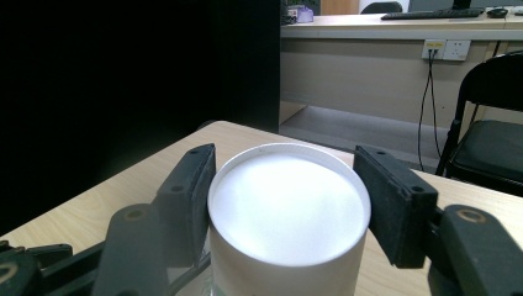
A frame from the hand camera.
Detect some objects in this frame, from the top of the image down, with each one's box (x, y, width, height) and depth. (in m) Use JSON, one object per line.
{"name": "black computer mouse", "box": [487, 7, 21, 11], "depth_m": 1.191}
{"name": "black keyboard", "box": [381, 9, 101, 11], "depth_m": 1.237}
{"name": "wooden desk", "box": [280, 9, 243, 119], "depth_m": 1.388}
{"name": "wall power socket", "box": [443, 39, 28, 21], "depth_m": 1.139}
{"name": "black folding chair", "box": [435, 51, 88, 145], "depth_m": 0.828}
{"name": "wooden desk", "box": [1, 122, 522, 173], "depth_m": 0.412}

